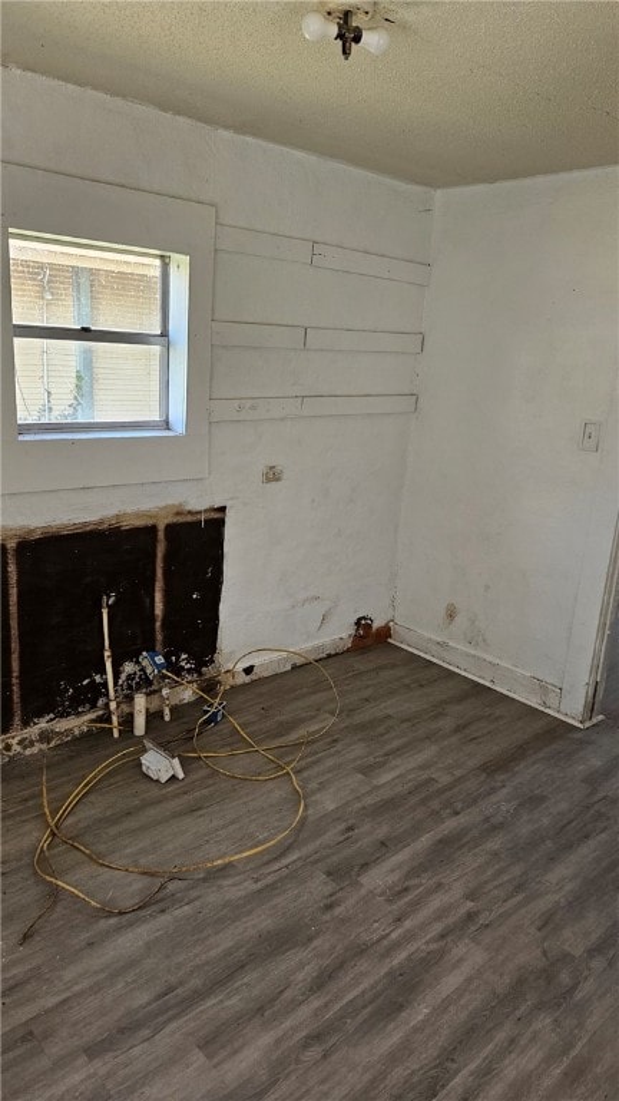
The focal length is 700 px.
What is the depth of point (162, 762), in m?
2.791
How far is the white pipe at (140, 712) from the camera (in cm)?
307.6
